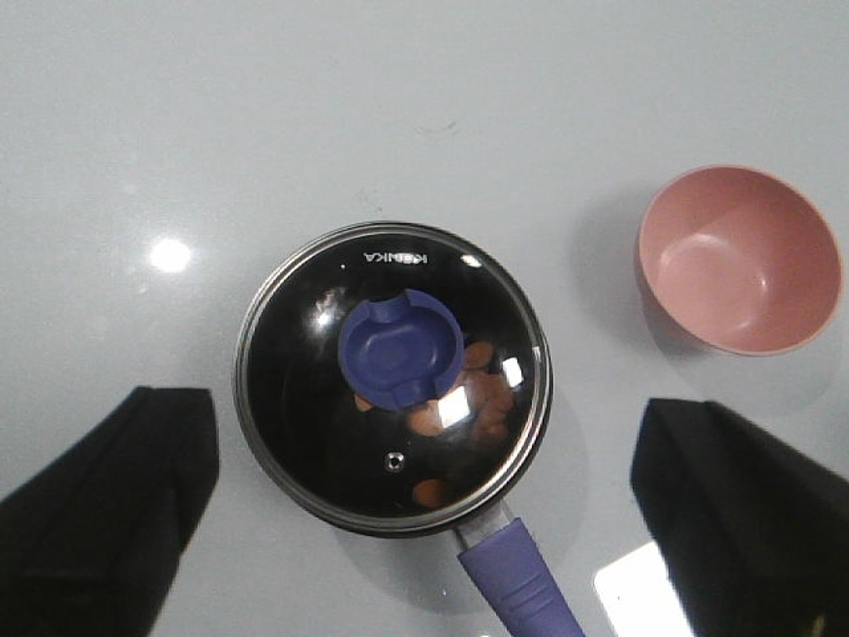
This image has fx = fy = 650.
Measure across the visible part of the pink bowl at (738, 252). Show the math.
True size ≈ 13.3 cm
Edge pixels: (666, 186), (816, 335)
Size in pixels = sqrt((816 - 666)^2 + (335 - 186)^2) = 211 px
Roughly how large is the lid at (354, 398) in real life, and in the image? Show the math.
True size ≈ 16.7 cm
Edge pixels: (255, 454), (527, 302)
Size in pixels = sqrt((527 - 255)^2 + (454 - 302)^2) = 312 px
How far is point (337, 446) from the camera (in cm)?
33.6
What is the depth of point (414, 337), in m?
0.31
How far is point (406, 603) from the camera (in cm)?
39.7
